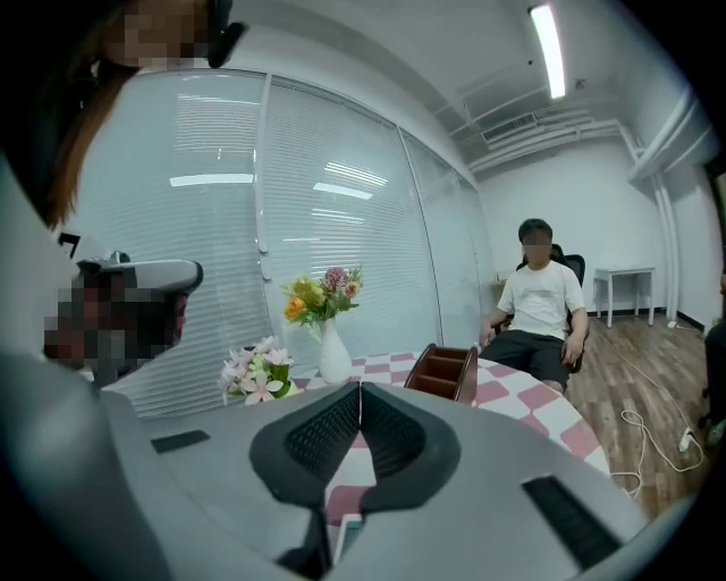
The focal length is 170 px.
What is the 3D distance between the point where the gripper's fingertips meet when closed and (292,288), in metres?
0.42

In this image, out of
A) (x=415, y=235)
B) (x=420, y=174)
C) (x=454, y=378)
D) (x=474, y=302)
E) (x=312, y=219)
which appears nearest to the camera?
(x=454, y=378)

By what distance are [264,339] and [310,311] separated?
136mm

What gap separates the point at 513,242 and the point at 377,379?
3.17m

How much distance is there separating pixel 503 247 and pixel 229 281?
135.79 inches

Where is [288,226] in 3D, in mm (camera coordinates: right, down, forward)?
(-289, -276, 612)

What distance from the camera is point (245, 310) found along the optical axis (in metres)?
0.52

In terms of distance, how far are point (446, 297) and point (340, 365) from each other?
1125 millimetres

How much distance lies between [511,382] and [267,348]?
57.9cm

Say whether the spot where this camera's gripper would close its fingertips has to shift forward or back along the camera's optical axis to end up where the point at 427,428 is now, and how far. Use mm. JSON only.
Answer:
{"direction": "back", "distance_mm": 51}

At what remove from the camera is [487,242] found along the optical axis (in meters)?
2.35

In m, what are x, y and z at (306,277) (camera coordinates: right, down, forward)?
(-0.154, -0.054, 0.459)

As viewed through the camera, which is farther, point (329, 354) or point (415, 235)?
point (415, 235)

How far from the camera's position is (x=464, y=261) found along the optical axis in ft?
5.30

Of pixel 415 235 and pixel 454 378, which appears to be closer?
pixel 454 378

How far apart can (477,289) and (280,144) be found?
7.295 feet

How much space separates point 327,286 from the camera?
1.523 feet

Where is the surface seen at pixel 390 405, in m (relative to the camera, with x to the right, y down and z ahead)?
(0.014, 0.054, 0.077)

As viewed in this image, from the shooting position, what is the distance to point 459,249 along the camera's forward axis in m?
1.57

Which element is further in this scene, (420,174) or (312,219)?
(420,174)

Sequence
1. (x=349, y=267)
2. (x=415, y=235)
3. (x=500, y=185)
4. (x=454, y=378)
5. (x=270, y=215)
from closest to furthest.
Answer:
(x=454, y=378) < (x=270, y=215) < (x=349, y=267) < (x=415, y=235) < (x=500, y=185)

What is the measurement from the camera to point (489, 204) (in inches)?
92.57

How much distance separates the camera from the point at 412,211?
1110 millimetres

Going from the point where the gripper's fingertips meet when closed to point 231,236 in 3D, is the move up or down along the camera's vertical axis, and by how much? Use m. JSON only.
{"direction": "up", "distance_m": 0.262}

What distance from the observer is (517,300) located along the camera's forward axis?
86.3 cm

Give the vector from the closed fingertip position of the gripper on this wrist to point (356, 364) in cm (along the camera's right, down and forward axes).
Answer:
(-1.4, 19.5, 49.3)

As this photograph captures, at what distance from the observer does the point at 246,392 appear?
0.27m
